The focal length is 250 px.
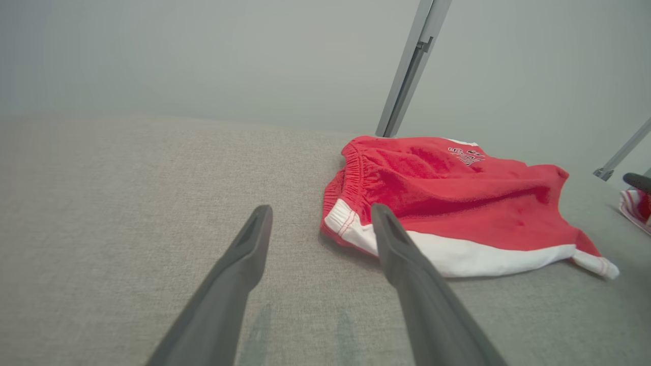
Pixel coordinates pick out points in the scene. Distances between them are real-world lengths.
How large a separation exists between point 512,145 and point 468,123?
215 millimetres

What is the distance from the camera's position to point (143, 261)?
0.158 metres

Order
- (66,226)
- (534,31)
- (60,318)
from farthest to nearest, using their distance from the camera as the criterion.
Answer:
(534,31), (66,226), (60,318)

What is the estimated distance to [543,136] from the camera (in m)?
0.808

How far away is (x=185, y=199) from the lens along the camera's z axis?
0.206m

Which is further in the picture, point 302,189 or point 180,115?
point 180,115

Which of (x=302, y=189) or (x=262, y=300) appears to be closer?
(x=262, y=300)

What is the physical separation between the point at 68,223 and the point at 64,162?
0.090 metres

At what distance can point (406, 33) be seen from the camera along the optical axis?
1.848 feet

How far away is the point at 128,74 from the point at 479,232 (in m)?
0.677

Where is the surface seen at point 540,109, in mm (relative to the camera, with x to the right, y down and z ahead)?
(666, -262, 739)

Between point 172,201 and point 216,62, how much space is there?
1.461 feet

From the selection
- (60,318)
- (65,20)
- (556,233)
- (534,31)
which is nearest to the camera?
(60,318)

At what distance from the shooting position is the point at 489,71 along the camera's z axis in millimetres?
649

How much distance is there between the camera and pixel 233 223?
0.636 feet

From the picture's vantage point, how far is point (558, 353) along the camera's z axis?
0.160 meters

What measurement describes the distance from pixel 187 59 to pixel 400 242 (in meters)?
0.608

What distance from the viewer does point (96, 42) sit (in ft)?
1.514

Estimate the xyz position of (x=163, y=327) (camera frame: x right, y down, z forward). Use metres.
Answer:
(-0.087, 0.072, 0.132)

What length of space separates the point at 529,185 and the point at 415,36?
486mm

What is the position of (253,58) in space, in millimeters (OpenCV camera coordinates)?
(-153, -294, 534)

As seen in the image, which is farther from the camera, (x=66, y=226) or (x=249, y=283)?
(x=66, y=226)

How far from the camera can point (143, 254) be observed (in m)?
0.162
